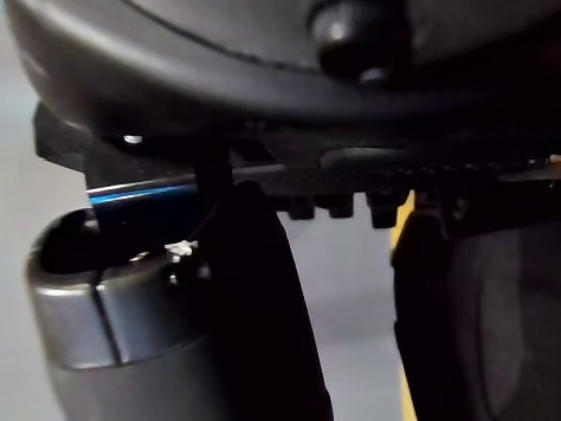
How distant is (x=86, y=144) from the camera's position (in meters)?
0.078

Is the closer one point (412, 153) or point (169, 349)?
point (169, 349)

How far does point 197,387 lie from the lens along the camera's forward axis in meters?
0.057

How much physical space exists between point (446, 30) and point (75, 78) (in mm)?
55

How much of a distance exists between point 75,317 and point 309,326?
0.145 feet

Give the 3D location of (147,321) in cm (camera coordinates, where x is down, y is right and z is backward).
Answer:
(1.6, -1.9, -5.4)

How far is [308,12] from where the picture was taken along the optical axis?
1.87 inches

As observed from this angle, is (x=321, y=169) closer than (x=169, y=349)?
No

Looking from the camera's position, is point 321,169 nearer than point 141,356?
No

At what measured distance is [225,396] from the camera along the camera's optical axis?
0.192ft

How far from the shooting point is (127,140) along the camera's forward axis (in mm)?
72

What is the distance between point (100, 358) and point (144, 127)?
0.038 meters

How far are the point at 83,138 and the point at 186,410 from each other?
2.20 inches

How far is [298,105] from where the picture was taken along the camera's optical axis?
0.184 ft

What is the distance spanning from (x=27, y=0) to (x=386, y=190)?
0.267 ft

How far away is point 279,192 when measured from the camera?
9.8 cm

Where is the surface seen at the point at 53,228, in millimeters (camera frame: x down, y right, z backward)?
(4, -45, -78)

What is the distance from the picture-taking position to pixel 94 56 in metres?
0.056

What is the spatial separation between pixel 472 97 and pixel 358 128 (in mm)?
19

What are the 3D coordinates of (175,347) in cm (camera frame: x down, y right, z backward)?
(2.1, -1.6, -5.5)

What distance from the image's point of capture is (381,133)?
6.2 centimetres
